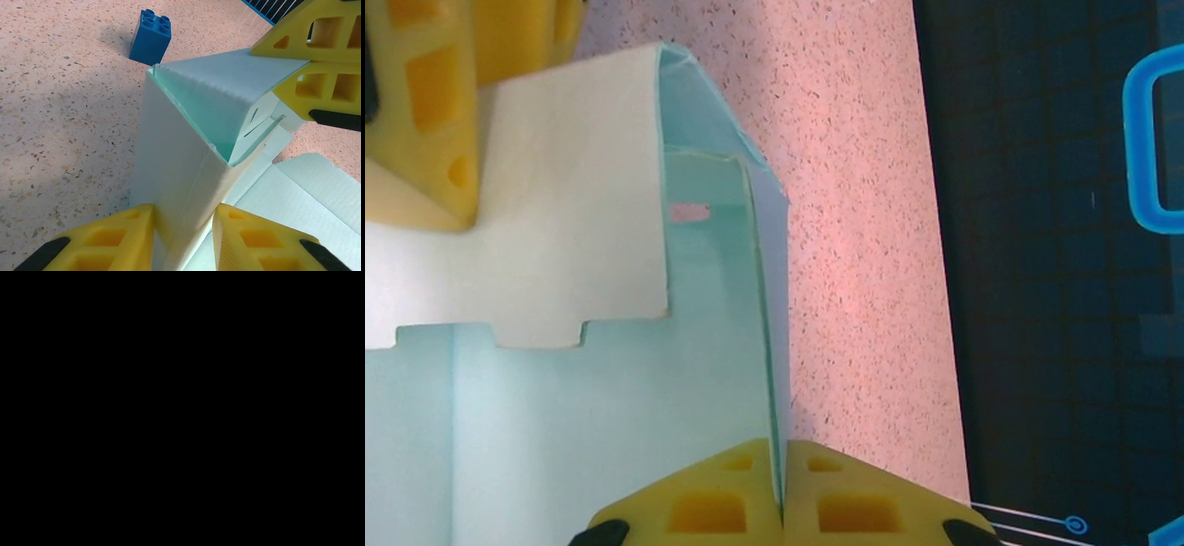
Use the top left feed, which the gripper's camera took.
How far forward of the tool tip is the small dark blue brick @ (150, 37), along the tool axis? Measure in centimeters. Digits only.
16.0

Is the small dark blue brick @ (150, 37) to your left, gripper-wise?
yes

